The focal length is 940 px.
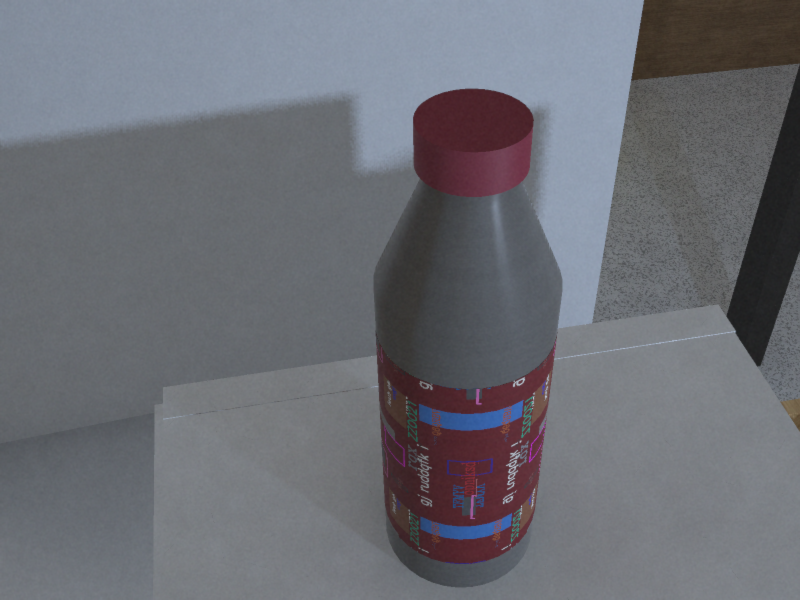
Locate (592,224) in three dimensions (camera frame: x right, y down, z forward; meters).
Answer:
(0.154, -0.061, 0.753)

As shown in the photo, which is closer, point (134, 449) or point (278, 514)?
point (278, 514)

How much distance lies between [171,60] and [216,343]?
0.794 ft

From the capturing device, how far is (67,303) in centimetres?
67.4

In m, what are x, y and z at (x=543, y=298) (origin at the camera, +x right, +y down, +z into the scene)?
(0.039, 0.000, 0.253)

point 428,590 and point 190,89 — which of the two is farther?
point 190,89

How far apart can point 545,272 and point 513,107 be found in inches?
1.80

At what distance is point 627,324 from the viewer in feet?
1.394

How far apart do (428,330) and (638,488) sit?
0.151 metres

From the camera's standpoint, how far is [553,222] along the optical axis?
74.1cm

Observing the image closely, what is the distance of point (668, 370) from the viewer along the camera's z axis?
40.4 centimetres

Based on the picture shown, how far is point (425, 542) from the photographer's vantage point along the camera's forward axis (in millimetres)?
316

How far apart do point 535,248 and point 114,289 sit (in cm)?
49.1

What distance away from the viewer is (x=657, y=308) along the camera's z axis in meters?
1.988

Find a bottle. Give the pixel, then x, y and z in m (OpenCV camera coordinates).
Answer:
(465, 343), at (0.017, 0.012, 0.248)

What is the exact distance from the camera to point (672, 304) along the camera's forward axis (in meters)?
1.996

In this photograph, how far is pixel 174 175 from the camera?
0.628 meters

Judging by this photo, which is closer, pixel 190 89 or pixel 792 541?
pixel 792 541
